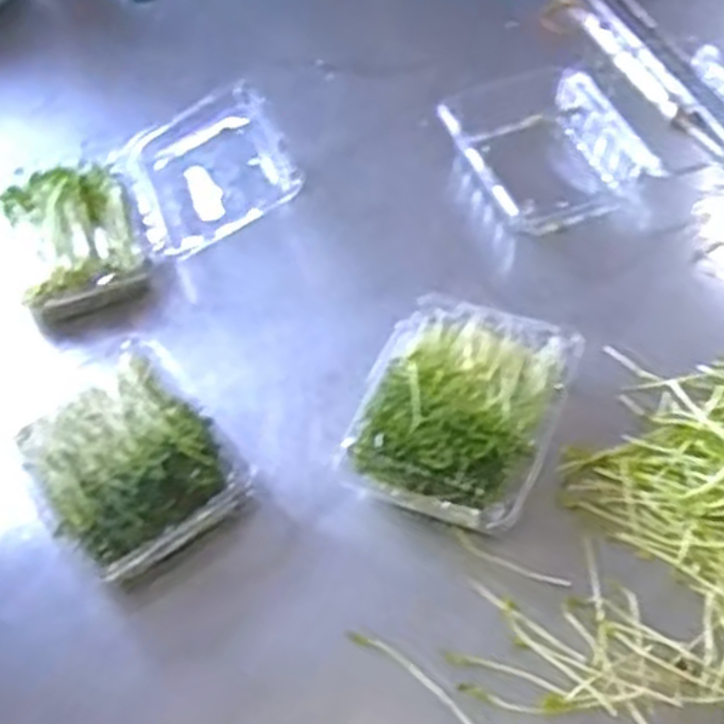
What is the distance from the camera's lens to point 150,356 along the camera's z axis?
2.392ft

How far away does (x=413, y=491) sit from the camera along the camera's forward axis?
24.97 inches

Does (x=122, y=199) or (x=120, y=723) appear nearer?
(x=120, y=723)

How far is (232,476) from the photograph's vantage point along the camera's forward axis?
0.655 meters

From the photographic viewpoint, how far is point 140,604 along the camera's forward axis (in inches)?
25.11

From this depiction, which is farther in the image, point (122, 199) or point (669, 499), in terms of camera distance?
point (122, 199)

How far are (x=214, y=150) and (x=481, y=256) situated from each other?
26.3 centimetres

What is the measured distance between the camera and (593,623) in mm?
601

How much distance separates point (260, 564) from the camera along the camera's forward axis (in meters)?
0.655

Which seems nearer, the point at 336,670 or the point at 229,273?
the point at 336,670

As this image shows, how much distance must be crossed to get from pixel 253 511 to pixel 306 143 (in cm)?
39.1

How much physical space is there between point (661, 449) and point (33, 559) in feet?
1.470

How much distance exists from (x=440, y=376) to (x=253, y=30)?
55.6cm

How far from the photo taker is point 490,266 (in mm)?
801

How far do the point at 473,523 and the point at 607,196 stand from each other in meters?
0.344

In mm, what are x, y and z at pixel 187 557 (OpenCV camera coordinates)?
(-120, 135, 657)

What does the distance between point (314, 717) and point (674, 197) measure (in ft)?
1.735

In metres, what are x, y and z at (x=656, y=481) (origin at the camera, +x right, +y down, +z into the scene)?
(0.200, 0.081, 0.647)

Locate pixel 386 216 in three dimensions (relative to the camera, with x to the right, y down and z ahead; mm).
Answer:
(21, -127, 845)

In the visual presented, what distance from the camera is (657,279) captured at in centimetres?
78.6

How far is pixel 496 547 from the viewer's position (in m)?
0.635
